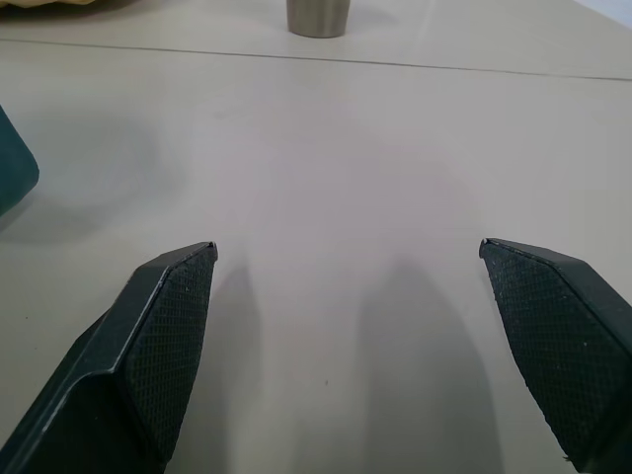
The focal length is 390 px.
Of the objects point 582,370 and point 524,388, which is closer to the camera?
point 582,370

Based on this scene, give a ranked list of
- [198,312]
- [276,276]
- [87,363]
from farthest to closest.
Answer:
[276,276] > [198,312] > [87,363]

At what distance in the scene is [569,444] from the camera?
2.59 inches

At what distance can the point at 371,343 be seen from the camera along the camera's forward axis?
105 millimetres

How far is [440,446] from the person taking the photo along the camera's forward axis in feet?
0.285

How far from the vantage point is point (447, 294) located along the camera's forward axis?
117mm

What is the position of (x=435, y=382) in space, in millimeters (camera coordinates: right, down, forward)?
(31, 37, 98)

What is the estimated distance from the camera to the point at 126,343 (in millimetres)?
59

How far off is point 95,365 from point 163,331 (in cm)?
1.3

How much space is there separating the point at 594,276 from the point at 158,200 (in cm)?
12.8

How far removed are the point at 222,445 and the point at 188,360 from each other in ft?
0.077

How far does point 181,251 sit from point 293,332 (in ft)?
0.123

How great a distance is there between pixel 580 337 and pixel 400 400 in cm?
4.5

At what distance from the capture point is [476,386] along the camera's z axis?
0.318 ft

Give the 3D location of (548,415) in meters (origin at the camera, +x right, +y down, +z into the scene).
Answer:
(0.044, 0.033, 0.072)

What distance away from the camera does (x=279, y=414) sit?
0.298ft

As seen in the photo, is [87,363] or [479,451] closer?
[87,363]

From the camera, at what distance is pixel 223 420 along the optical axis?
0.291 feet

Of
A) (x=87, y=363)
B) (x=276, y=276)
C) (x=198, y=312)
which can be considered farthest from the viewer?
(x=276, y=276)

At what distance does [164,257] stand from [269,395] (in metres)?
0.041

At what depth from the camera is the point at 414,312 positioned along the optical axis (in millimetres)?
112

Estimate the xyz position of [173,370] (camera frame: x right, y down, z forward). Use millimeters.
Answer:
(-25, 24, 70)
